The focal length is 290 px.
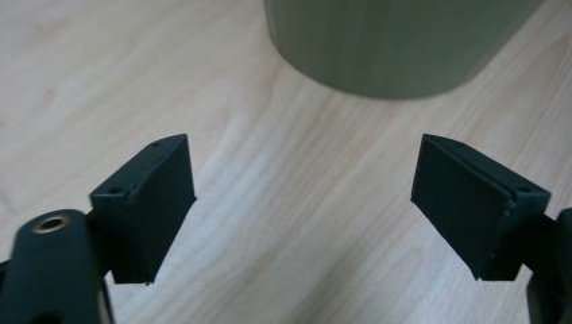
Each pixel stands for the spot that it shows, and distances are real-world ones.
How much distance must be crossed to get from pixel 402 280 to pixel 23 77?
26.9cm

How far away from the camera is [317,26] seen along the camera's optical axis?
15.6 centimetres

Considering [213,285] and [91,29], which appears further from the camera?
[91,29]

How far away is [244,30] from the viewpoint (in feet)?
0.716

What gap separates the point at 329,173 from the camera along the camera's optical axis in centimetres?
15.8

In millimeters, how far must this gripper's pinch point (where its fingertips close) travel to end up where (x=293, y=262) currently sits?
59

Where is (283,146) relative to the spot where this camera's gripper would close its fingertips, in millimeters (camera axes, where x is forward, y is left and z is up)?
(59, 6, 4)

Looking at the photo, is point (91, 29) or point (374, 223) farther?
point (91, 29)

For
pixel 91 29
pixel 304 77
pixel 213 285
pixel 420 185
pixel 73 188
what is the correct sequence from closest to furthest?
1. pixel 420 185
2. pixel 213 285
3. pixel 73 188
4. pixel 304 77
5. pixel 91 29

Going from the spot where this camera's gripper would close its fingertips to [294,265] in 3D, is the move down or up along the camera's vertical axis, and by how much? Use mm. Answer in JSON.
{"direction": "down", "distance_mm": 52}

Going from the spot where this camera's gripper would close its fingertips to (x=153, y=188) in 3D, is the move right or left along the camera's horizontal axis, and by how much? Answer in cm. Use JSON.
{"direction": "left", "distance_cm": 3.9}

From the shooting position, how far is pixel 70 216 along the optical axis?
67 mm

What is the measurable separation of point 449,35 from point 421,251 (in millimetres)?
104

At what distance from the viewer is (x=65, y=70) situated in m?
0.203

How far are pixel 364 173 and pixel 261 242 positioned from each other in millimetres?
65

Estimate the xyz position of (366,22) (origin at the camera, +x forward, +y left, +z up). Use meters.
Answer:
(0.140, -0.038, 0.067)

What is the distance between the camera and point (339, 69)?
0.172 m

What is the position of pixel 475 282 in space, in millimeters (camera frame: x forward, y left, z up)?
(129, -84, -53)

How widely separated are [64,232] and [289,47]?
16.1 centimetres

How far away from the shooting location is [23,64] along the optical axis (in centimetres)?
20.8

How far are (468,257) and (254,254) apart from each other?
90 mm

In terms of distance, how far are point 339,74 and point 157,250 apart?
14.1 centimetres

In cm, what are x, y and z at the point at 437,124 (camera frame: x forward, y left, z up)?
(17.1, -8.9, 2.2)

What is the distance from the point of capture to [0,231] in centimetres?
14.8

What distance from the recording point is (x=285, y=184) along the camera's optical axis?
0.510 feet

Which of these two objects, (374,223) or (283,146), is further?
(283,146)

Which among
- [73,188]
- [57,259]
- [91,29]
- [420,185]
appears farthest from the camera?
[91,29]
